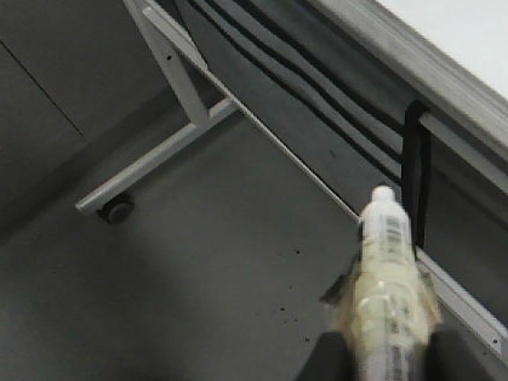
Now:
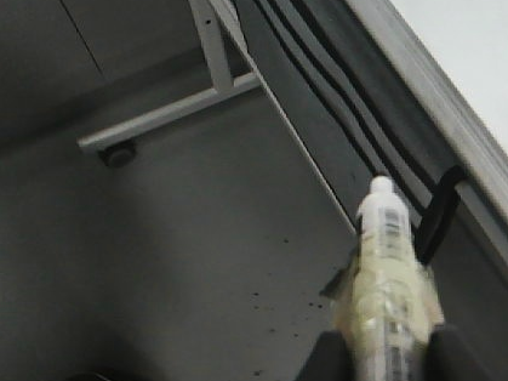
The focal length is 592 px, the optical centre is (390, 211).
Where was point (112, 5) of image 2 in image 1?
[74, 67]
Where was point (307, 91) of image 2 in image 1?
[269, 83]
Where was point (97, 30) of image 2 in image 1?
[67, 95]
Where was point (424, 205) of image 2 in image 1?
[399, 151]
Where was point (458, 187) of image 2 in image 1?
[422, 120]
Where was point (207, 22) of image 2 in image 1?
[168, 58]
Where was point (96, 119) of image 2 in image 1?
[89, 182]
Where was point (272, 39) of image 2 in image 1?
[224, 45]
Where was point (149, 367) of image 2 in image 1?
out of view
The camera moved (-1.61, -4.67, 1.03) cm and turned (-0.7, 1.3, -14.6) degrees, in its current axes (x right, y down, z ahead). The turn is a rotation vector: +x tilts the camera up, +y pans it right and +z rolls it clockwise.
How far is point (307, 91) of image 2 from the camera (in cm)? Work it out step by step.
Same point in image 1: (269, 83)
Lens distortion: small
With the camera's turn undone = (269, 83) rotated by (0.7, -1.3, 14.6) degrees = (292, 47)
Disparity in y = 47 − 91 = -44 px
Pixels from centre = 47 − 211 = -164 px
Depth = (focal length × move down − pixels from centre × move ahead) ÷ disparity = (592 × (-4.67) − (-164) × 1.03) ÷ (-44) = (-2764.64 − (-168.92)) ÷ (-44) = -2595.72 ÷ (-44) = 59.0 cm
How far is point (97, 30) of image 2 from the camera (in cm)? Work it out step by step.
Same point in image 1: (67, 95)
Lens distortion: small
With the camera's turn undone = (67, 95) rotated by (0.7, -1.3, 14.6) degrees = (90, 5)
Disparity in y = 5 − 30 = -25 px
Pixels from centre = 5 − 211 = -206 px
Depth = (focal length × move down − pixels from centre × move ahead) ÷ disparity = (592 × (-4.67) − (-206) × 1.03) ÷ (-25) = (-2764.64 − (-212.18)) ÷ (-25) = -2552.46 ÷ (-25) = 102.1 cm
